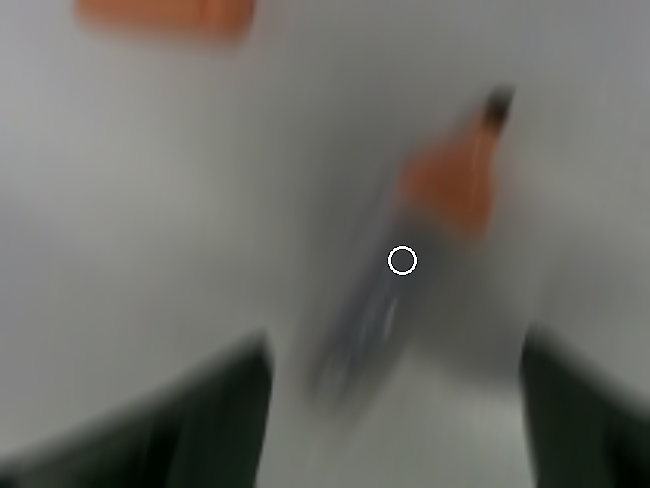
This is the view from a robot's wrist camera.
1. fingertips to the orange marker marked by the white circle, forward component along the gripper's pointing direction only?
0.5 inches
